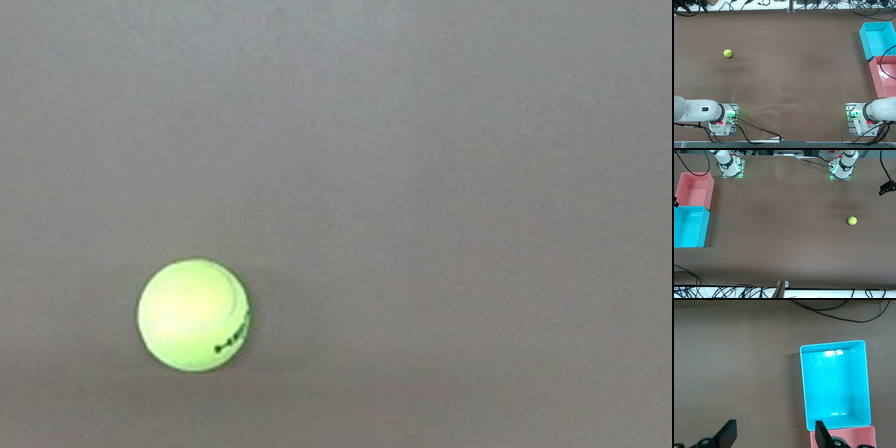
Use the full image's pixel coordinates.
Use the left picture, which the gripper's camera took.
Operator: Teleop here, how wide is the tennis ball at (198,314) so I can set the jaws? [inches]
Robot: 2.5 inches.
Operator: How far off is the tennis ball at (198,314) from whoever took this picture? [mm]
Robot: 548 millimeters.
